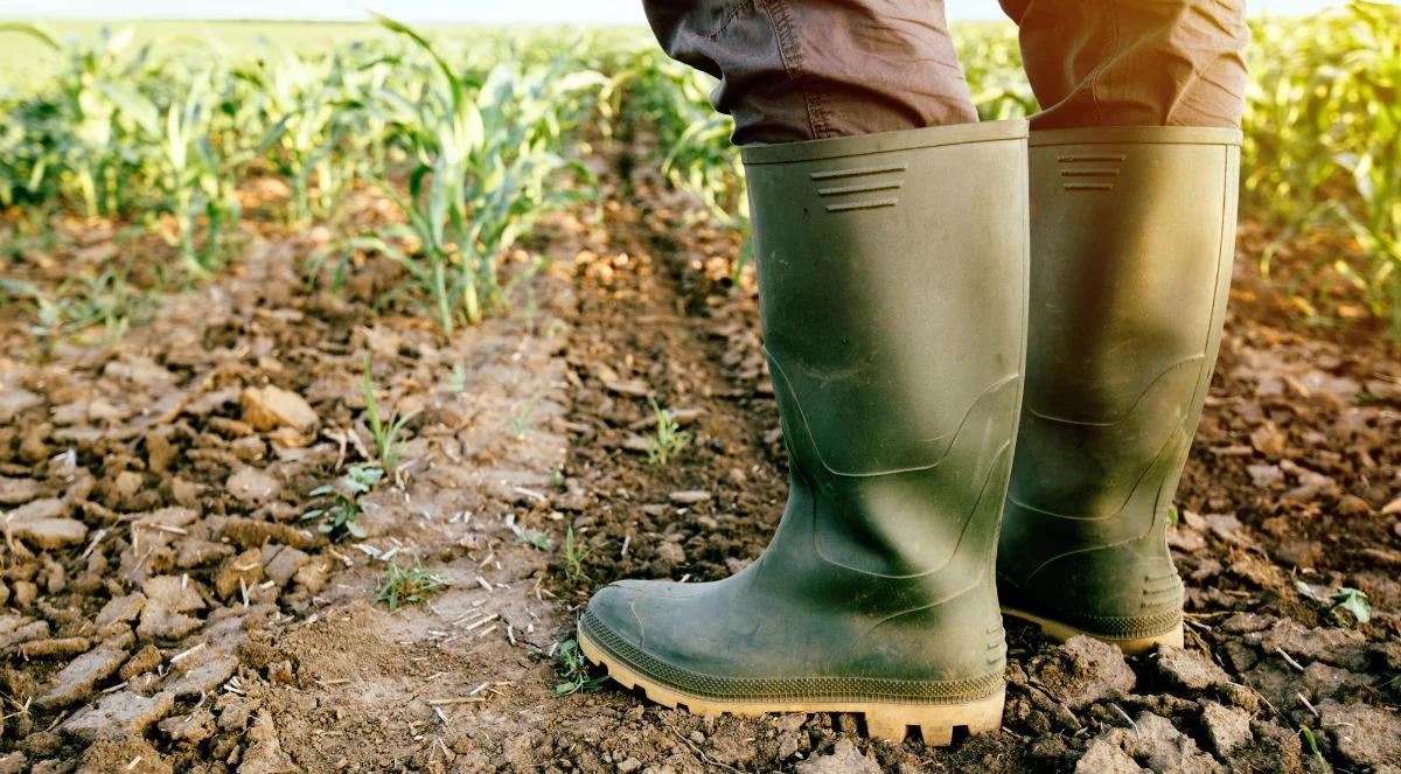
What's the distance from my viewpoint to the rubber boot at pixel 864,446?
870 millimetres or so.
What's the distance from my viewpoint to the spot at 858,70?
804 millimetres or so.
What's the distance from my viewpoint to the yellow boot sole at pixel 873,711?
937 millimetres or so.
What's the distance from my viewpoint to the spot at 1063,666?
1001 millimetres or so.
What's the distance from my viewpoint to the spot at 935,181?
819 millimetres or so.
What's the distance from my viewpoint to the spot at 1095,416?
988 millimetres or so.
